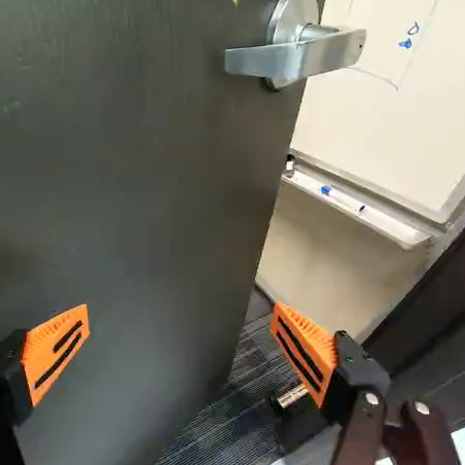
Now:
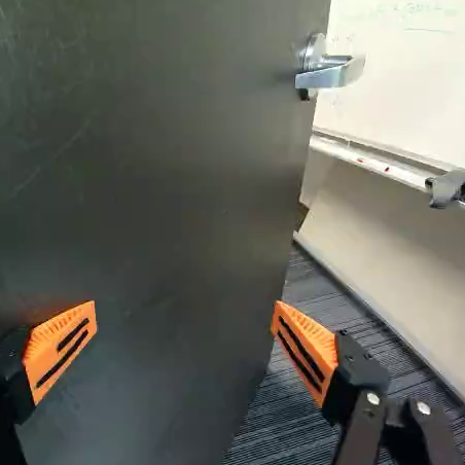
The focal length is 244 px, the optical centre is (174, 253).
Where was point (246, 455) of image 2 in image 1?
hidden
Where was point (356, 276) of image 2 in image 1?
hidden
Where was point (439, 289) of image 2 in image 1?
[282, 244]
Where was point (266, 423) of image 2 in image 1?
hidden
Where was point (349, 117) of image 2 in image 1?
hidden
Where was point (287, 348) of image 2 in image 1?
on the gripper
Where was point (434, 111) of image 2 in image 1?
hidden
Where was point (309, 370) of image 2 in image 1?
on the gripper
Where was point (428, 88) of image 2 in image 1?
hidden
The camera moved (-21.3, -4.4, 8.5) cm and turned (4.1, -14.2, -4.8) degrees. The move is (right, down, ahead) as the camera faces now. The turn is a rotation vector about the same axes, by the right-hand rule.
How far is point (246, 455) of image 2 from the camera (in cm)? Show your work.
Match in image 1: hidden, so can't triangulate
Estimated depth ≈ 77.4 cm
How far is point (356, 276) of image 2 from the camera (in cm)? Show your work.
Match in image 1: hidden, so can't triangulate
Estimated depth ≈ 117.3 cm
